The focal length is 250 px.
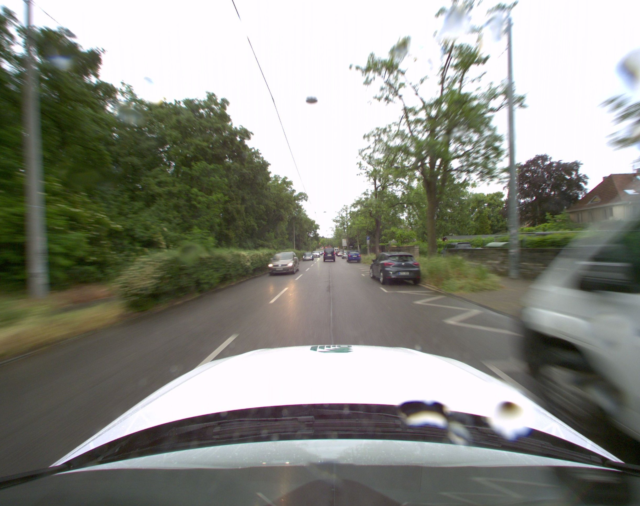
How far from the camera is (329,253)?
3393 centimetres

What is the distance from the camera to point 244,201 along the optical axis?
133 feet

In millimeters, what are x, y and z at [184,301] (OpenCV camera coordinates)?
(-4595, 1631, 8870)

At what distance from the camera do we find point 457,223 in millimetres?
39914

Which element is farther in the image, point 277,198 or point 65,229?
point 277,198

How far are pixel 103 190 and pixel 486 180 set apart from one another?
24.8 meters

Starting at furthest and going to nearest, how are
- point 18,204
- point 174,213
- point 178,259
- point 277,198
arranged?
point 277,198, point 174,213, point 18,204, point 178,259

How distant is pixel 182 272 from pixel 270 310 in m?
4.02

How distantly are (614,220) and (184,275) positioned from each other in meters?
9.78

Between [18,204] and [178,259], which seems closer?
[178,259]

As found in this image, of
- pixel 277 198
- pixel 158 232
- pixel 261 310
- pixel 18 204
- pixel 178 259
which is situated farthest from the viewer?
pixel 277 198

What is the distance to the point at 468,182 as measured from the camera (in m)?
12.7

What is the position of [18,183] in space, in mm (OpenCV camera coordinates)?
(-11084, -2534, 9684)

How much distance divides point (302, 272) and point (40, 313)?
13512 millimetres

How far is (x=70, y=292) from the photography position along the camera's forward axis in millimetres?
10936

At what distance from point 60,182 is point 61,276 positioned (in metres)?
5.03

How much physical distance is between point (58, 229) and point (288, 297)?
401 inches

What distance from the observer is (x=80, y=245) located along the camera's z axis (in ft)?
36.2

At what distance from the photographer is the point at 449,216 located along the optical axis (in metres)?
38.3

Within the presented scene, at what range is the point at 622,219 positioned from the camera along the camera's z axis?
1.73m

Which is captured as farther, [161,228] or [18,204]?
[161,228]

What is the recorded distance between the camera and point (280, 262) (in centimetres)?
1766

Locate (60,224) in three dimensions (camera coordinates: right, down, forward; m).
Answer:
(-9.72, -1.08, 9.86)
